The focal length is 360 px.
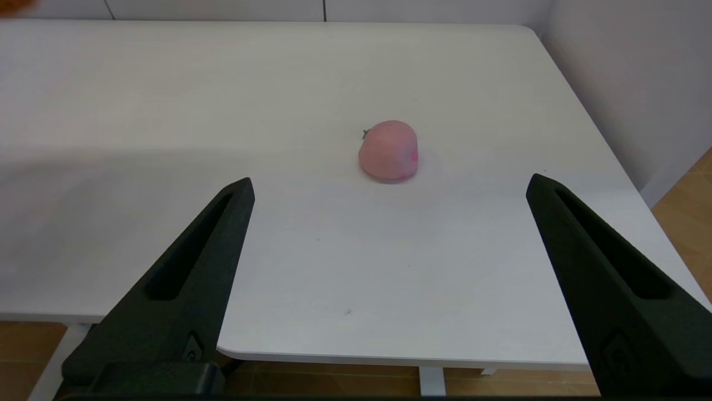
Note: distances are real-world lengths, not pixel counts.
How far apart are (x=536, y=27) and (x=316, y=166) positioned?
0.507 meters

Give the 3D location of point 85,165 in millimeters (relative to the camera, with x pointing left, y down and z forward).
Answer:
(300, -39, 394)

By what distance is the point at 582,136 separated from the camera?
1.325 ft

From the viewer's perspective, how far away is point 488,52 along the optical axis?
0.545 m

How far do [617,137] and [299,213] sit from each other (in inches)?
15.62

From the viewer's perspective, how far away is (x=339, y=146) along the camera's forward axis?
400 millimetres

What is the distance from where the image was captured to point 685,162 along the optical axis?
1.180 feet

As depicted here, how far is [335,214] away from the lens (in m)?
0.335

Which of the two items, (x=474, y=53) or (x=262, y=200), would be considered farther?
(x=474, y=53)

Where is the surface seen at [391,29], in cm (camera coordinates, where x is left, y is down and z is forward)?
(-5.9, -29.2, 61.0)

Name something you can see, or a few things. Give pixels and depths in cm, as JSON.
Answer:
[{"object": "peach", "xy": [389, 151], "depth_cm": 34.3}]

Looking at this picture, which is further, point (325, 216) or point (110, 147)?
point (110, 147)

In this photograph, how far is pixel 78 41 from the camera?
62.2 cm

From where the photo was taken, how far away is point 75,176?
0.383 m

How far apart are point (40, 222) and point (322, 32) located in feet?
1.562

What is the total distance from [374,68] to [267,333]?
395 millimetres

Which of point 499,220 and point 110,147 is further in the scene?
point 110,147

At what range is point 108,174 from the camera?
384 millimetres
